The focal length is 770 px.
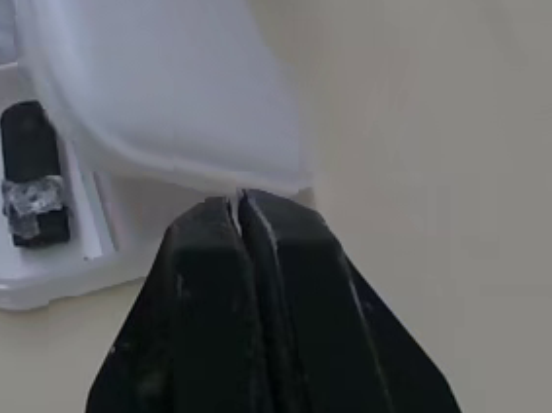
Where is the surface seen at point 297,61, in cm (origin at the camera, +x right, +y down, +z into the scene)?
(0.7, -5.0, 26.7)

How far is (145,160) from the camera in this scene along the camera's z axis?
14.6 centimetres

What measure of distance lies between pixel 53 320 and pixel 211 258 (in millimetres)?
160

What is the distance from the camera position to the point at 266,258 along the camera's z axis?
0.074 metres

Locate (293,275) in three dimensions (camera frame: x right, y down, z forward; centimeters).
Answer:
(0.1, 0.6, 7.3)

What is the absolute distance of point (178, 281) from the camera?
7.2 cm

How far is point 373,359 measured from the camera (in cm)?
6.9

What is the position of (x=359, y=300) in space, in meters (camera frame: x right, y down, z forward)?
(0.008, 0.009, 0.074)

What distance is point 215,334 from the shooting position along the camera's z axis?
67mm

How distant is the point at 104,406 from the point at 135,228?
0.532 ft

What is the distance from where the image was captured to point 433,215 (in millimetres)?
258

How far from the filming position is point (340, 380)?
6.6cm

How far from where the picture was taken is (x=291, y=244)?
76mm

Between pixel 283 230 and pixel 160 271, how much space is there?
0.013m

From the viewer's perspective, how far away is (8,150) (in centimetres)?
21.3
